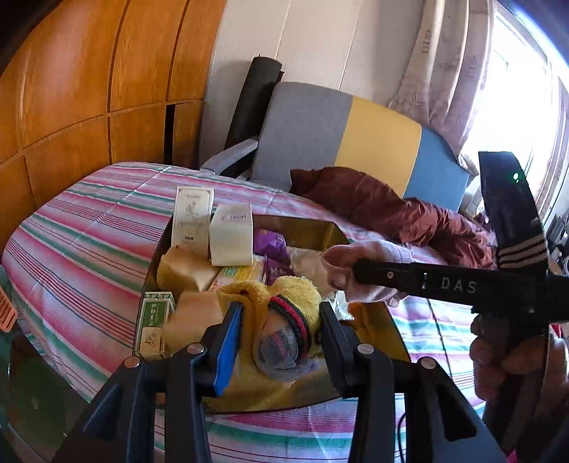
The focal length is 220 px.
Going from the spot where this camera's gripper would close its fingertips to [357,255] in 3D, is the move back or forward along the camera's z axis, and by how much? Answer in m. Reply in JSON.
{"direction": "forward", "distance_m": 0.053}

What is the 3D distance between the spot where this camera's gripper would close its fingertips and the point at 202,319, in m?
0.067

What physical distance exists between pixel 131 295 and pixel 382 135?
3.434 feet

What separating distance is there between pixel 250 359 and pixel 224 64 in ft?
4.897

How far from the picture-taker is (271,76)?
867 millimetres

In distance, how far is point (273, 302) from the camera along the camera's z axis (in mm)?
104

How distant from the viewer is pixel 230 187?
0.496 m

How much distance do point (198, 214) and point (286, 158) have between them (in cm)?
81.0

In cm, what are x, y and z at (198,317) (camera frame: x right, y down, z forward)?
(-6.4, 5.5, 15.5)

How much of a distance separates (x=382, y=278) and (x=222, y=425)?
7.65 inches

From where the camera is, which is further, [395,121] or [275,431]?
[395,121]

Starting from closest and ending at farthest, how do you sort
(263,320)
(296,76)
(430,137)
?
(263,320) < (430,137) < (296,76)

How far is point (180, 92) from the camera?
0.749 m

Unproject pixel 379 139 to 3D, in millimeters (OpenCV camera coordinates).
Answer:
(448, -481, 834)

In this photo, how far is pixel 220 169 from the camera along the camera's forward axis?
0.667 meters

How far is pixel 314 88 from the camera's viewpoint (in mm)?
817

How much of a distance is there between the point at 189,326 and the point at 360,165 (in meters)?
0.972

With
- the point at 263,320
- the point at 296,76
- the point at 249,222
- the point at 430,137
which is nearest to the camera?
the point at 263,320

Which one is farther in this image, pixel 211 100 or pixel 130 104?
pixel 211 100

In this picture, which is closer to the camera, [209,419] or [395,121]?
[209,419]

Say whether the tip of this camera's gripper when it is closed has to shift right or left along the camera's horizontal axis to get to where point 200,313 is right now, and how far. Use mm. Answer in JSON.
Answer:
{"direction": "left", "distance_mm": 63}

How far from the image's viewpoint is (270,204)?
1.545ft

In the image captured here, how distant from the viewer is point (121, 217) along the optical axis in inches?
12.92

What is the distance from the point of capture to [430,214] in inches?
17.55

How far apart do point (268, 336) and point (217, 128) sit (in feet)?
4.655

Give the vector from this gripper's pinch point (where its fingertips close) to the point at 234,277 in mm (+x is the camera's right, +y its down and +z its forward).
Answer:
(-52, 1, 111)

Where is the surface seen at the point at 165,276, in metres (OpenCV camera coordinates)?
(-0.132, 0.035, 0.224)
